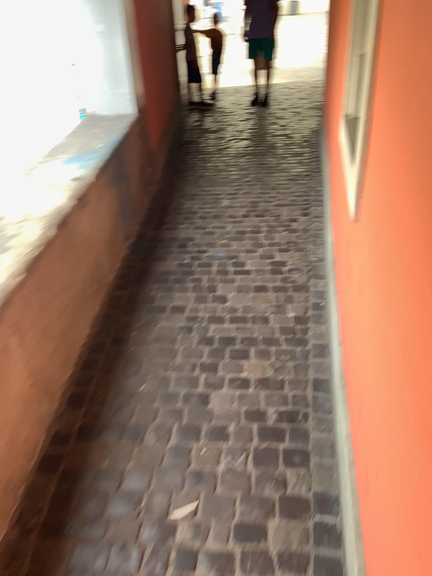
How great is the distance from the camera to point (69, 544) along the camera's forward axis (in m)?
1.44

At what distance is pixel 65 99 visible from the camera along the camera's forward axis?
384 cm

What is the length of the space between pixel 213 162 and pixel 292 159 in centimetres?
75

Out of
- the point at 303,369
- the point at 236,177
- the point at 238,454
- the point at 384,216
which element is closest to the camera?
the point at 384,216

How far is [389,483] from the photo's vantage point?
2.87 feet

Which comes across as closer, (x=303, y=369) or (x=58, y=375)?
(x=58, y=375)

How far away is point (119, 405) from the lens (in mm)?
1929

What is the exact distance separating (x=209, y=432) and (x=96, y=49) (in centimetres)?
299

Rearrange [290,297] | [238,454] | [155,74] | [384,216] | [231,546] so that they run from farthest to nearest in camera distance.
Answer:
1. [155,74]
2. [290,297]
3. [238,454]
4. [231,546]
5. [384,216]

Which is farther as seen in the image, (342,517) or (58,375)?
(58,375)

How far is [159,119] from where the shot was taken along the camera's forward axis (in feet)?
15.8

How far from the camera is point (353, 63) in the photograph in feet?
4.51

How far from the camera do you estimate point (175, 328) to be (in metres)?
2.36

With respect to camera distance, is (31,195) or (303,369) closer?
(303,369)

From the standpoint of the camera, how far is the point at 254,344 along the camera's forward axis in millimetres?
2227

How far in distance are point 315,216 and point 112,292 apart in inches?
61.5

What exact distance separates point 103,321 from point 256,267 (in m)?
0.95

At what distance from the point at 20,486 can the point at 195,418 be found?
648mm

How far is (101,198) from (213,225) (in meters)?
0.98

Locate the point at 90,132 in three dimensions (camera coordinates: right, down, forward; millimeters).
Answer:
(-861, -1026, 3291)

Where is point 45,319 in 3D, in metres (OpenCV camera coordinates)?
(-0.65, 0.14, 1.82)

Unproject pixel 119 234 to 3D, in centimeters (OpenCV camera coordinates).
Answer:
(-60, -30, 297)

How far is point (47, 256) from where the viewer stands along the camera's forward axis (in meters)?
1.89
